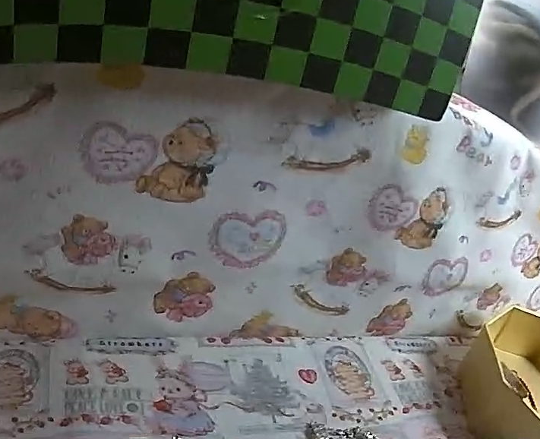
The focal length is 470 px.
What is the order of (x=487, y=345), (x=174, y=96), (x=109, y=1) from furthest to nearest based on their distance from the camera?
(x=487, y=345) → (x=174, y=96) → (x=109, y=1)

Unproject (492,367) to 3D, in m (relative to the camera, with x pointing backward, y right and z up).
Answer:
(-0.237, 0.131, -0.073)

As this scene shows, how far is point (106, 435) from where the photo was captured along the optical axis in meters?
0.17

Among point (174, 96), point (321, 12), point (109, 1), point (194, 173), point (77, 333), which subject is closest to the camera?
point (109, 1)

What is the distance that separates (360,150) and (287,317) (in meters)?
0.10

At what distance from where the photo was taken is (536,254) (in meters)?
0.30

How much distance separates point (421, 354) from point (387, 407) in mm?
59

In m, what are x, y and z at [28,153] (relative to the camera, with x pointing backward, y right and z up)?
(-0.156, -0.087, 0.028)

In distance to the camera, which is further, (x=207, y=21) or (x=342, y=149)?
(x=342, y=149)

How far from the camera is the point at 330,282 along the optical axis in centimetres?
24.5

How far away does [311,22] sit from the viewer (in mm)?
146

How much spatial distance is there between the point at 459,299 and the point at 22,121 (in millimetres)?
270

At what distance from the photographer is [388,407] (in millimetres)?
231

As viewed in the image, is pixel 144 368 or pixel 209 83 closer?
pixel 209 83

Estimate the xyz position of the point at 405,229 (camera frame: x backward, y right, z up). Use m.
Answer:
(-0.238, 0.071, -0.003)

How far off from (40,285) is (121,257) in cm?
3.9

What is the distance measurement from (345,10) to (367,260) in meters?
0.14

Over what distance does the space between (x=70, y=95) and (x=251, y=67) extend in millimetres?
63

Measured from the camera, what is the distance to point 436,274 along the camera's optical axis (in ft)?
0.87

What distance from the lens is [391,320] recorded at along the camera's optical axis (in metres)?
0.28

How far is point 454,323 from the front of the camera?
0.31 m

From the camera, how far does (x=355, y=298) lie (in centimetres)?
25.8
